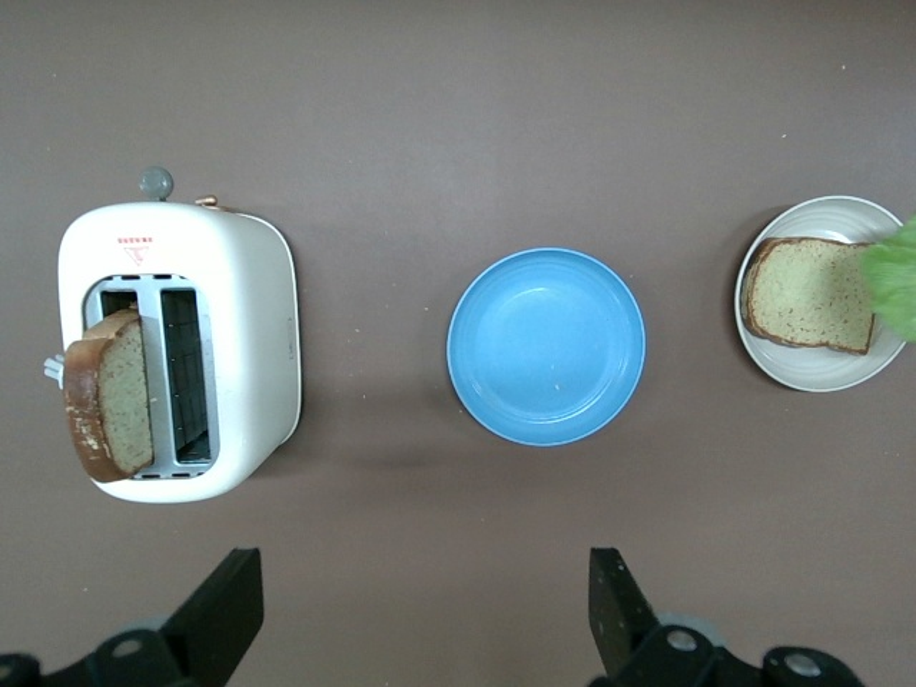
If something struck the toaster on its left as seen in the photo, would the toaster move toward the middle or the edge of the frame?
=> the middle
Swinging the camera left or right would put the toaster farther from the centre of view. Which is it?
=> right
